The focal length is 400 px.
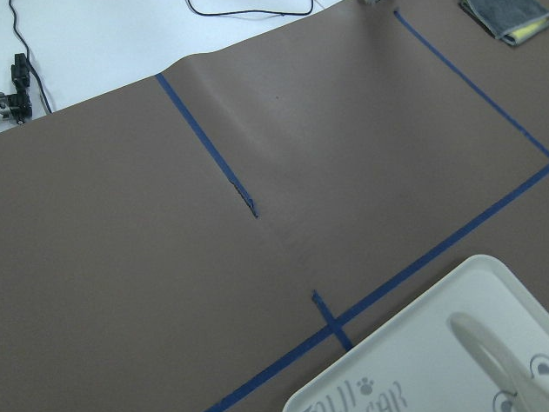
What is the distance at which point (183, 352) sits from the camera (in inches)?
15.35

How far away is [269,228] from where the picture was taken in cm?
46.1

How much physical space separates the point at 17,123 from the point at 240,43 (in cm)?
31.8

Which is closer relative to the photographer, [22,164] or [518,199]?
[22,164]

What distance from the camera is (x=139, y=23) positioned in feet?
1.987

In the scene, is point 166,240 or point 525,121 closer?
point 166,240

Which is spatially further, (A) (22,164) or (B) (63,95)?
(B) (63,95)

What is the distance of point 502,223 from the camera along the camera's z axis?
497mm

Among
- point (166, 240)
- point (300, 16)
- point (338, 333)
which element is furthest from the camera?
point (300, 16)

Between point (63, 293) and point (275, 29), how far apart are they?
0.469 m

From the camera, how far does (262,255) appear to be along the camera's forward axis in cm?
44.4

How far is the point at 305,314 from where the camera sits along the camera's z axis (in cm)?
41.8

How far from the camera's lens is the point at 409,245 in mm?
469

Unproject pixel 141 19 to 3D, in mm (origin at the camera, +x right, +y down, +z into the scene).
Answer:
(-200, -280, 610)

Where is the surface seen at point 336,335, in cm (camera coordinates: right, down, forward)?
(6.3, 13.2, 41.1)

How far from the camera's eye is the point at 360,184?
0.502m

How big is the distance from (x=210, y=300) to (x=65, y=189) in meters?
0.209

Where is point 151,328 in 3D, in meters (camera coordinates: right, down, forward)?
(-0.120, 0.121, 0.397)

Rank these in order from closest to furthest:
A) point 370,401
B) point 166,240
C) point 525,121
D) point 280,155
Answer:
1. point 370,401
2. point 166,240
3. point 280,155
4. point 525,121

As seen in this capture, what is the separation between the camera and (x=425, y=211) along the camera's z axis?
493mm

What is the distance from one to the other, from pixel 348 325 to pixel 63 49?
53.0cm

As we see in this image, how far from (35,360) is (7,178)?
20.8cm

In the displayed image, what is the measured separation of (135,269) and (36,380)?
5.10 inches
